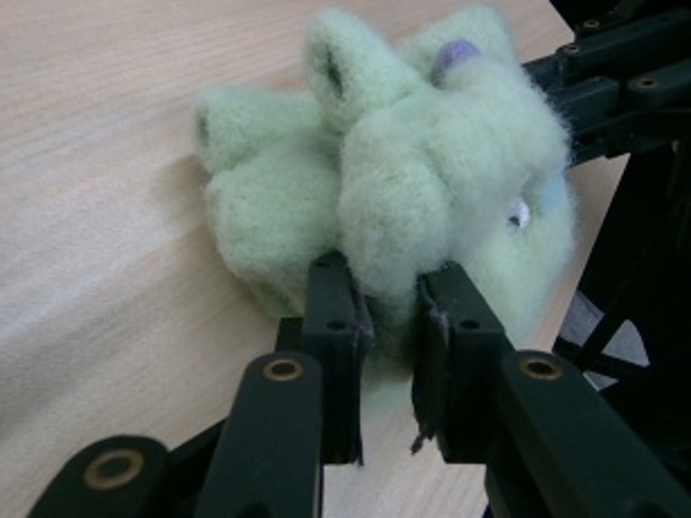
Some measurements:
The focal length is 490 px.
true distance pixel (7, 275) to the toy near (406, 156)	3.1 in
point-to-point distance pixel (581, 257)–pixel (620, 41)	4.0 in
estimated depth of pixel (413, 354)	3.6 in
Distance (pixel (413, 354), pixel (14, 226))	3.3 in
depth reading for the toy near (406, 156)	3.1 in
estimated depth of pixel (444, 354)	2.9 in
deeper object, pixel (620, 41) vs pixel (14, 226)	pixel (620, 41)
